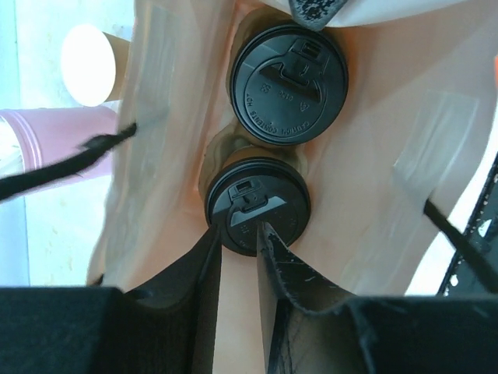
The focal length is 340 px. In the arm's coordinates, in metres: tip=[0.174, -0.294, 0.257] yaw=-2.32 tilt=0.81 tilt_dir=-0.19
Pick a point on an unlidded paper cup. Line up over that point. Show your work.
Unlidded paper cup: pixel (94, 51)
Spot straight below the gripper: (349, 163)
Gap right in the picture ≈ -0.270 m
Gap up in the picture ≈ 0.120 m
Picture right, in the arm's axes = (cos(yaw), sin(yaw)) = (cos(-2.32), sin(-2.32)) = (-0.681, -0.732)
Picture up, in the arm's axes = (-sin(yaw), cos(yaw)) = (0.732, -0.681)
Move = gap right × picture right + gap up × picture up = -0.270 × (-0.681, -0.732) + 0.120 × (0.732, -0.681) = (0.272, 0.116) m
Target = tip + move = (0.174, -0.294) + (0.272, 0.116) = (0.446, -0.178) m
Distance to move = √(0.272² + 0.116²) = 0.296 m
Lined up before moving (within 0.02 m)? 0.296 ≥ 0.02, so no
